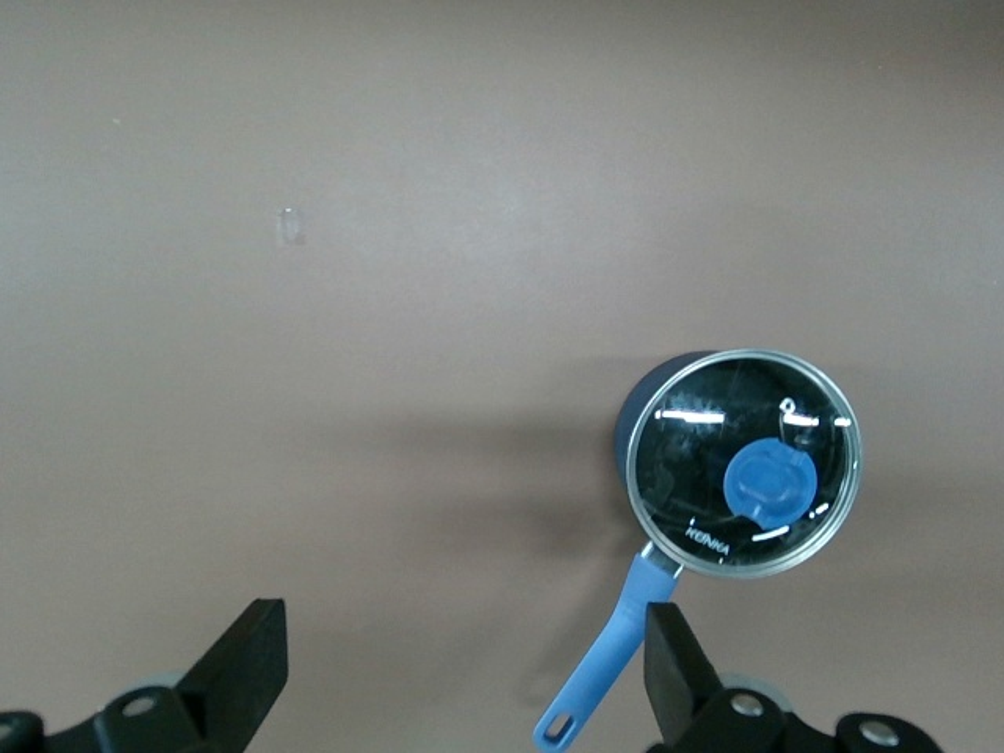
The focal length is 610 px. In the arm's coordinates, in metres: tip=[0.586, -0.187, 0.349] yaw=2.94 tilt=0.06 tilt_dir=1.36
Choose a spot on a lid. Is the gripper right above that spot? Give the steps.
Lid: at (709, 490)
Spot straight below the gripper: (495, 393)
Error right in the picture ≈ 0.156 m
Error up in the picture ≈ -0.061 m
Picture right, in the arm's axes = (cos(yaw), sin(yaw)) = (cos(2.94), sin(2.94)) = (-0.980, 0.200)
Picture up, in the arm's axes = (-sin(yaw), cos(yaw)) = (-0.200, -0.980)
Move = error right × picture right + error up × picture up = 0.156 × (-0.980, 0.200) + (-0.061) × (-0.200, -0.980) = (-0.141, 0.091) m
New position = tip + move = (0.586, -0.187) + (-0.141, 0.091) = (0.445, -0.096) m
Distance to move = √((-0.141)² + 0.091²) = 0.168 m
Lined up (within 0.02 m)? 0.168 ≥ 0.02, so no
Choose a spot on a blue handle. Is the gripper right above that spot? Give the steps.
Blue handle: at (650, 584)
Spot straight below the gripper: (495, 393)
Error right in the picture ≈ 0.114 m
Error up in the picture ≈ -0.134 m
Picture right, in the arm's axes = (cos(yaw), sin(yaw)) = (cos(2.94), sin(2.94)) = (-0.980, 0.200)
Picture up, in the arm's axes = (-sin(yaw), cos(yaw)) = (-0.200, -0.980)
Move = error right × picture right + error up × picture up = 0.114 × (-0.980, 0.200) + (-0.134) × (-0.200, -0.980) = (-0.085, 0.154) m
New position = tip + move = (0.586, -0.187) + (-0.085, 0.154) = (0.501, -0.033) m
Distance to move = √((-0.085)² + 0.154²) = 0.176 m
Lined up (within 0.02 m)? 0.176 ≥ 0.02, so no
